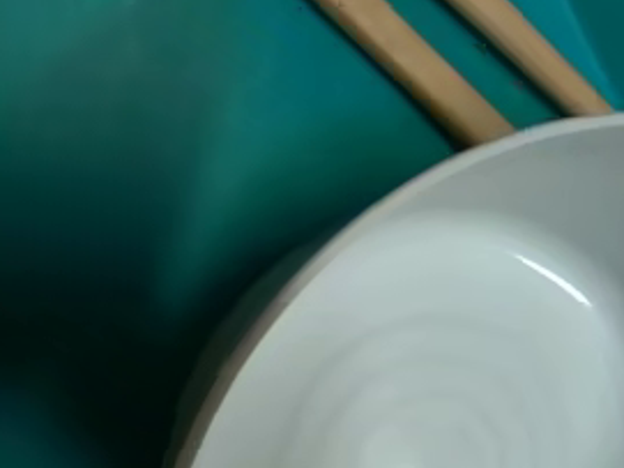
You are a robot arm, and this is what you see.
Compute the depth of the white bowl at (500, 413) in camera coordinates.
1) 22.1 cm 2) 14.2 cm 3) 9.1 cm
2
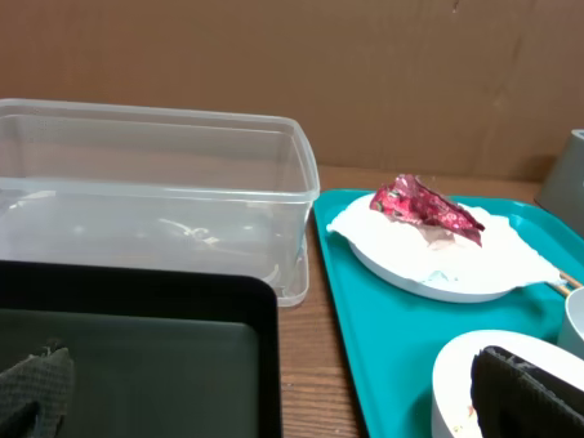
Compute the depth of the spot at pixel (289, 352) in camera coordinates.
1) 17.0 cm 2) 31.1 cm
2
